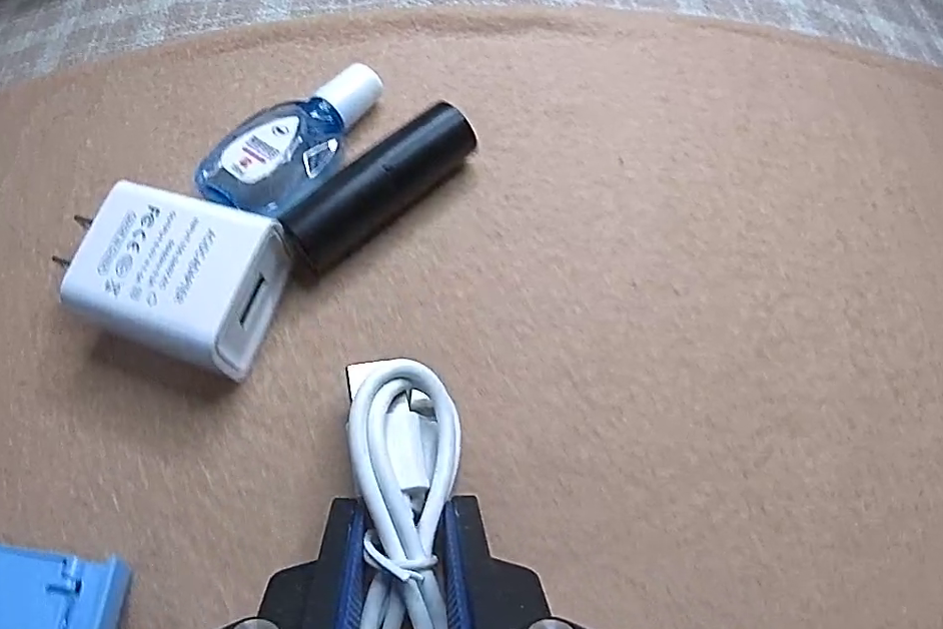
Prompt: What would you say the width of the black cylinder is, in mm? Reply in plain English.
Response: I'd say 18mm.

Prompt: Let me know the depth of the white charger. Measure in mm. Reply in plain English.
Response: Around 127mm.

Prompt: please estimate depth for the small blue bottle
Measure in mm. Reply in plain English.
Response: Its depth is about 143mm.

Prompt: What's the as-the-crow-flies distance from the white charger @ (174, 293) to the light blue block @ (4, 614), in mm? Reply in plain English.
Response: Straight line: 89mm.

